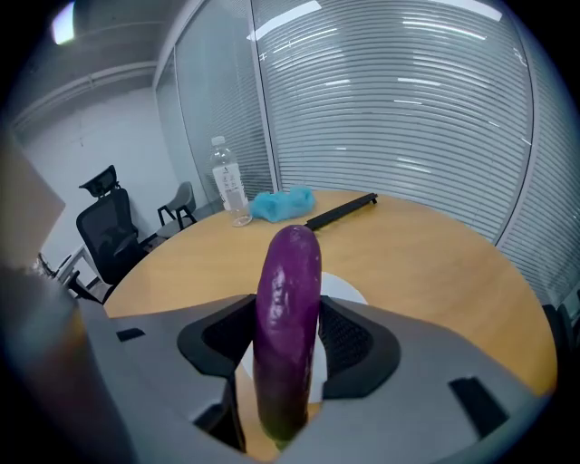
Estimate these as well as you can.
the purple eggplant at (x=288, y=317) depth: 74 mm
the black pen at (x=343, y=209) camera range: 332 mm
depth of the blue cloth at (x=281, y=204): 378 mm
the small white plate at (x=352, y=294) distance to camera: 164 mm
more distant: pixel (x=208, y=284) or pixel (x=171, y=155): Pixel (x=171, y=155)
